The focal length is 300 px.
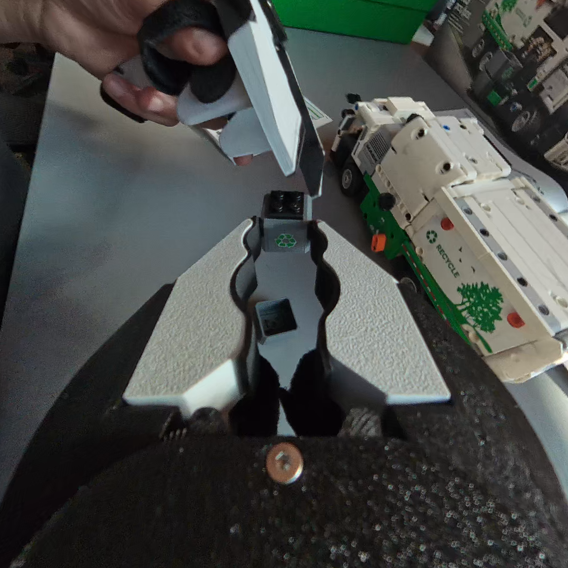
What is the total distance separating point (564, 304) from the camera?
0.155m

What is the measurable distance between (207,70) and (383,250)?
0.178 metres

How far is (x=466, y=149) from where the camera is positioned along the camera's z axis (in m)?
0.189

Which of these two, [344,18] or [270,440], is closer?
[270,440]

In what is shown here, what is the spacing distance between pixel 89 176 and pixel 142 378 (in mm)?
233

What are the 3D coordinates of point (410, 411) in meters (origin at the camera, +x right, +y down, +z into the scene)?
(0.026, 0.025, 0.063)

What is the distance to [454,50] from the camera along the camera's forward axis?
1.344 ft

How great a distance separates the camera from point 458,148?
187mm

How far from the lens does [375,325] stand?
0.081 metres

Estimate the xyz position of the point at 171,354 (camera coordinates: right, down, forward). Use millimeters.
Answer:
(-26, 16, 75)

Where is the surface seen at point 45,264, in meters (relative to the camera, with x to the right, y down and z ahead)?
(-0.156, -0.014, 0.202)

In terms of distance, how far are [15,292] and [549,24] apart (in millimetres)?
573

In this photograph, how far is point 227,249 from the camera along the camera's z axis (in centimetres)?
11.0

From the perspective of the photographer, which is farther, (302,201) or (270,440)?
(302,201)

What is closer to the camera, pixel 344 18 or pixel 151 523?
pixel 151 523

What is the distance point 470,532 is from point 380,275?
64 millimetres

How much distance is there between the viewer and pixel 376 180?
0.768 ft

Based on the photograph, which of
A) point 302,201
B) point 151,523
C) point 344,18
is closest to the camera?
point 151,523

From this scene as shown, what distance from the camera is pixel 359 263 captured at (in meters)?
0.103

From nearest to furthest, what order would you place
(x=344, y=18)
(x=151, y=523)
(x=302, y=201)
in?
(x=151, y=523), (x=302, y=201), (x=344, y=18)

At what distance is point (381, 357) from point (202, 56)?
0.152 m

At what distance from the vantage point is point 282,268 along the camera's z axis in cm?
23.7

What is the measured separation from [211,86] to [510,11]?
0.449 metres
